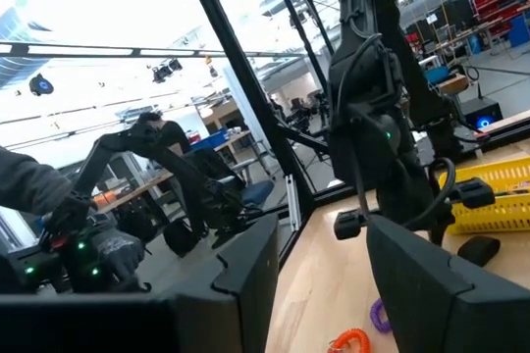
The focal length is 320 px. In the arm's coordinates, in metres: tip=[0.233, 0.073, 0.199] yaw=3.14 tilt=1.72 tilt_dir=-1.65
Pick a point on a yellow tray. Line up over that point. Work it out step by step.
Yellow tray: at (519, 212)
Where the gripper would land: below the picture
Offset right in the picture ≈ 0.201 m
Offset up in the picture ≈ 0.266 m
Picture right, in the arm's axes = (cos(yaw), sin(yaw)) = (cos(3.14), sin(3.14)) = (-1.000, 0.002)
Picture up, in the arm's axes = (-sin(yaw), cos(yaw)) = (-0.002, -1.000)
Move = offset right * picture right + offset up * picture up = 0.201 * (-1.000, 0.002) + 0.266 * (-0.002, -1.000) = (-0.202, -0.266) m
Target = tip + move = (0.233, 0.073) + (-0.202, -0.266) = (0.031, -0.193) m
Length of the move = sqrt((-0.202)^2 + (-0.266)^2) = 0.334 m
Lined up already (within 0.02 m)? 0.334 >= 0.02, so no
